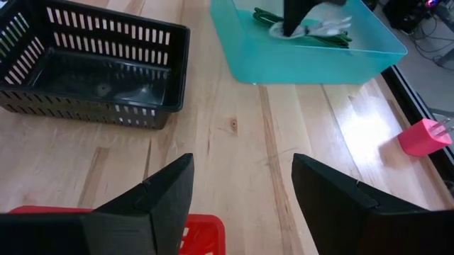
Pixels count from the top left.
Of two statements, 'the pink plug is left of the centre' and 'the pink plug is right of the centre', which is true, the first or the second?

the second

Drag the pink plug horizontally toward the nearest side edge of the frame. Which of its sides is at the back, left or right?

left

